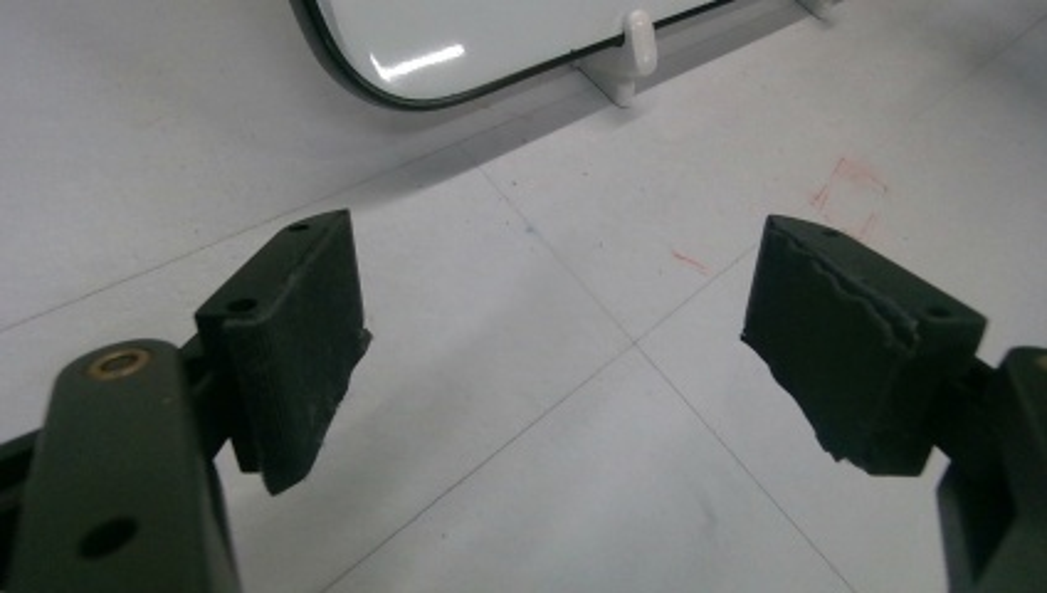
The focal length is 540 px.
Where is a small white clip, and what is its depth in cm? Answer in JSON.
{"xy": [625, 63], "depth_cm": 20.3}
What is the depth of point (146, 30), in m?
0.180
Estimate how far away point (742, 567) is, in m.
0.138
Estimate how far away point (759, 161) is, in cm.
22.5
